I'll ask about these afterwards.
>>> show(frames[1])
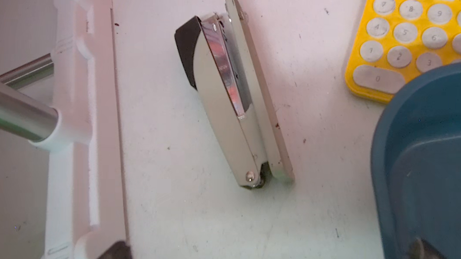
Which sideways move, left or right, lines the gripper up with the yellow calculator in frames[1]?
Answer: right
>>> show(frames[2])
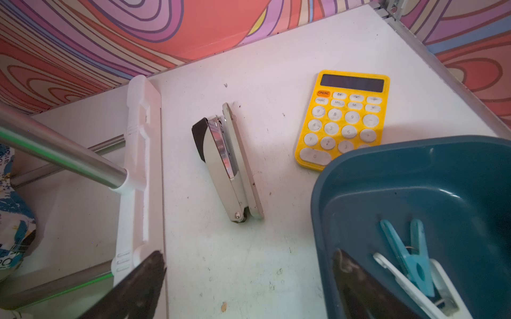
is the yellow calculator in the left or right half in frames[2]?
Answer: right
